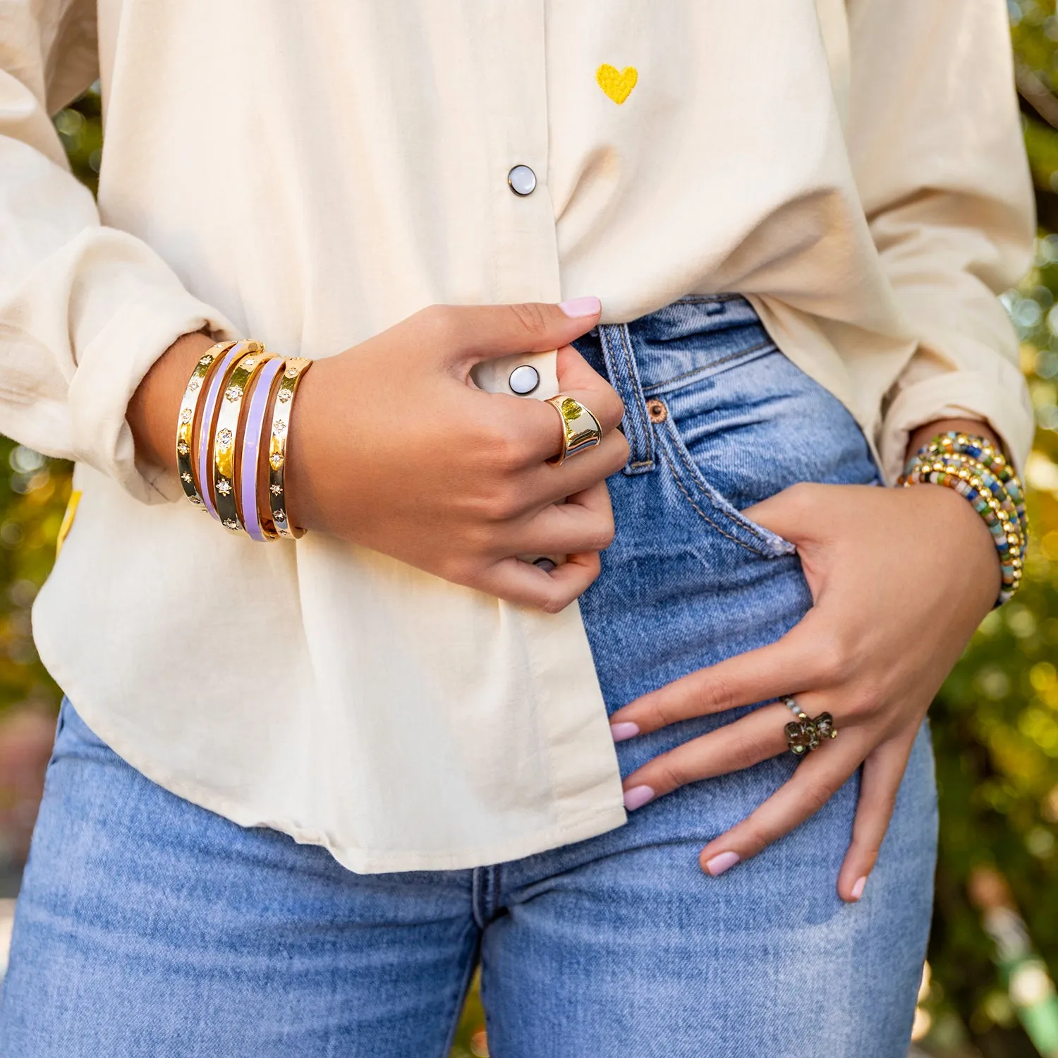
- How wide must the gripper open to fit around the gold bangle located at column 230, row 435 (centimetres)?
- 0.8cm
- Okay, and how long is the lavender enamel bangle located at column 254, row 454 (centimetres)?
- 5.8cm
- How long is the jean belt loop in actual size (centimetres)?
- 5.6cm
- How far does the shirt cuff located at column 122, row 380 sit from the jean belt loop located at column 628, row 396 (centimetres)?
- 18.1cm
